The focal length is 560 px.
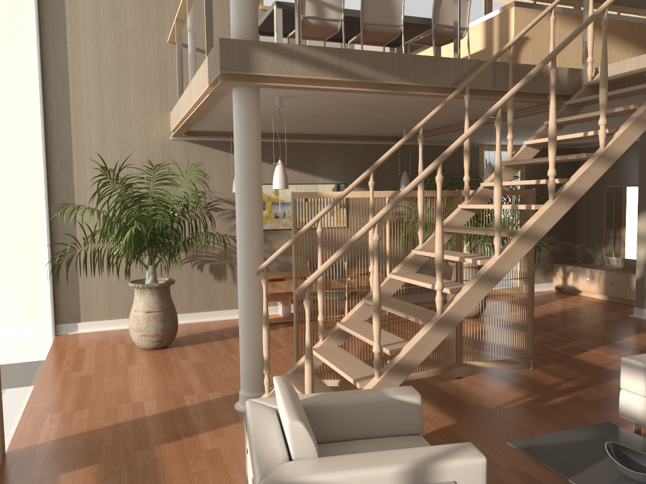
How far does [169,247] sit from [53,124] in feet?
7.10

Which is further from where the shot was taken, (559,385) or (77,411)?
(559,385)

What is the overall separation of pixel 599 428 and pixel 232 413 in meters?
2.47

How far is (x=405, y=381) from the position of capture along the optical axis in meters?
4.84

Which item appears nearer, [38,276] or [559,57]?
[38,276]

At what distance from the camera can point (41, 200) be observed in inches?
239

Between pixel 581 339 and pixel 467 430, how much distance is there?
302cm

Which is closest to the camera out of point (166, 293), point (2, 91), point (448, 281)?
point (448, 281)

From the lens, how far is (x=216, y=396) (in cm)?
453

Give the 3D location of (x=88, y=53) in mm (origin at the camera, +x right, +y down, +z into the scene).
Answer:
(-2808, -2264, 6704)

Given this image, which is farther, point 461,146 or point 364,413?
point 461,146

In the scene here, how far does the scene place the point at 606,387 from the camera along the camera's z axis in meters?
4.61

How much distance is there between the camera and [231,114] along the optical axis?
5799 millimetres

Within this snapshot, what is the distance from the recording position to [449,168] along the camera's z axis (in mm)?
8571

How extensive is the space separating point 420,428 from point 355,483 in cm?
87

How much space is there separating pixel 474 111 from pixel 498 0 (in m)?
3.82

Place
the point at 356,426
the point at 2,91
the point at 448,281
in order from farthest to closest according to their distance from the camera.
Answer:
1. the point at 2,91
2. the point at 448,281
3. the point at 356,426

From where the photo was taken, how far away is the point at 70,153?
22.0 feet

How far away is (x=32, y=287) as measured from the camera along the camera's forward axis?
5.14 meters

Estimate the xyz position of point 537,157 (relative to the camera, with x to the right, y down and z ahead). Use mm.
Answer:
(3501, -1387, 9146)

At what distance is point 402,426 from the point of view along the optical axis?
111 inches

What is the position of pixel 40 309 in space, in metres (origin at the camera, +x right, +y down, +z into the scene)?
(-2.82, 0.68, 5.58)

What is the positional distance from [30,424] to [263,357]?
1.72 metres
